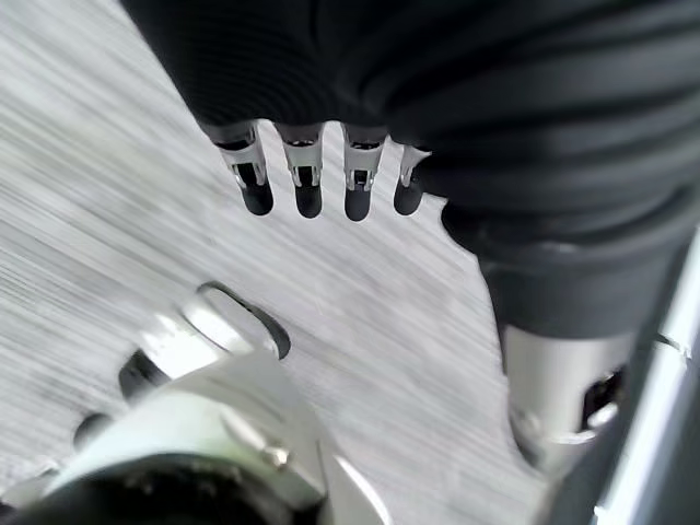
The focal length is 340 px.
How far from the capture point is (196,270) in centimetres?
57.7

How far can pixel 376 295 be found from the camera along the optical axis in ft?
2.25

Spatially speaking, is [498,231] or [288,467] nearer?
[498,231]

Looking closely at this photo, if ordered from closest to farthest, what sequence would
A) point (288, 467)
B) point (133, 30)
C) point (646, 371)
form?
1. point (288, 467)
2. point (133, 30)
3. point (646, 371)

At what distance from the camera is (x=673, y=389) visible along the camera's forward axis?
761 millimetres

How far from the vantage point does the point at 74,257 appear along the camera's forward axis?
0.52 meters

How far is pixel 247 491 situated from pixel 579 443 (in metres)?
0.12

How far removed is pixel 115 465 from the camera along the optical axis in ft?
0.42

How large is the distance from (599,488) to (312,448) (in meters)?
0.85

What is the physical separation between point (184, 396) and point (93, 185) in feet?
1.64

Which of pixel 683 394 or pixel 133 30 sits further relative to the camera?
pixel 683 394

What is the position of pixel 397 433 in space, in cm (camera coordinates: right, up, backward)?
(8.6, -31.5, -71.5)

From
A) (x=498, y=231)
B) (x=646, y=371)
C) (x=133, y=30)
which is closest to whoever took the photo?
(x=498, y=231)

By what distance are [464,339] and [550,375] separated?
0.73 meters

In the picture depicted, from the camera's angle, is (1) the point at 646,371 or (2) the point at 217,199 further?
(1) the point at 646,371

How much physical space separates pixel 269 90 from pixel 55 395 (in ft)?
2.15

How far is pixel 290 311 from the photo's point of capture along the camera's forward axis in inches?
24.86

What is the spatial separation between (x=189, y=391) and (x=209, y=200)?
45.5 centimetres

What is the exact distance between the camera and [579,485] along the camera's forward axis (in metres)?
0.73

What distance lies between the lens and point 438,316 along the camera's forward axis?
737 millimetres

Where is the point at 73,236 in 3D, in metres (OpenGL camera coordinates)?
(-0.427, 0.070, -0.519)

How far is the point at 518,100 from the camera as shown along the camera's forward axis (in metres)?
0.05

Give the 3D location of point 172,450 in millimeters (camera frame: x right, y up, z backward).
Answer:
(-77, -70, -144)
